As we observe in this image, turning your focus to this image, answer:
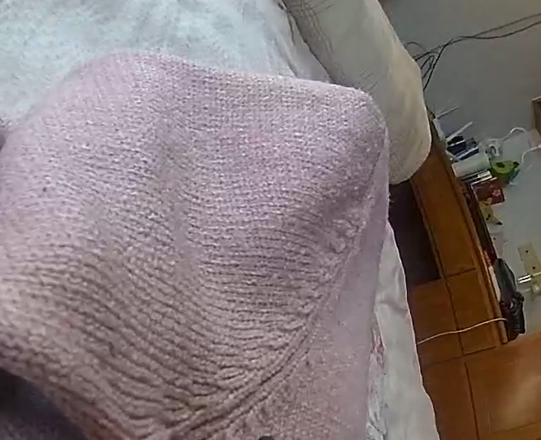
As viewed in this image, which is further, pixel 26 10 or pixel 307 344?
pixel 26 10

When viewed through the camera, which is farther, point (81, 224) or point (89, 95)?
point (89, 95)

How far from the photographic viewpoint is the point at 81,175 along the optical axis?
4.25 inches

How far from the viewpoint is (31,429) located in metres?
0.078

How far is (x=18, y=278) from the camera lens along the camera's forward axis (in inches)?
3.09

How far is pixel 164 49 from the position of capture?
33.0cm

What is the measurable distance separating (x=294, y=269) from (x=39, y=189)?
0.080 meters

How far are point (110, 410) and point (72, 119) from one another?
0.080m

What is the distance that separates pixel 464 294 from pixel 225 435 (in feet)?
6.436

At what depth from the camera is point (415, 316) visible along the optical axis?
6.386ft

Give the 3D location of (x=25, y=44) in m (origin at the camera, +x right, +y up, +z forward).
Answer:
(-0.114, 0.094, 0.223)

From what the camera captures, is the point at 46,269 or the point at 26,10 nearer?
the point at 46,269

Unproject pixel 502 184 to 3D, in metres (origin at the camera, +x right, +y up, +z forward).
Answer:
(1.276, 0.247, 2.563)

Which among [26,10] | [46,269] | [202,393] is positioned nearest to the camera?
[46,269]

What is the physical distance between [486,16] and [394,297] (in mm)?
1783

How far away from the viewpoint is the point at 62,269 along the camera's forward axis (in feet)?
0.276

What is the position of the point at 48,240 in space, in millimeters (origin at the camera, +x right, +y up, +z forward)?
(-41, -3, 88)

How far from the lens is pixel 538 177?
8.149ft

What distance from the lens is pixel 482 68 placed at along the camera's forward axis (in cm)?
225.8

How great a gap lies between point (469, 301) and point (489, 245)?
35.9 centimetres

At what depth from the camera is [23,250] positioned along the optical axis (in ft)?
0.276

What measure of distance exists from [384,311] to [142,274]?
0.669 metres

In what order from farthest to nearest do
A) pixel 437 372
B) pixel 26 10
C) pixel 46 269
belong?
pixel 437 372 > pixel 26 10 > pixel 46 269
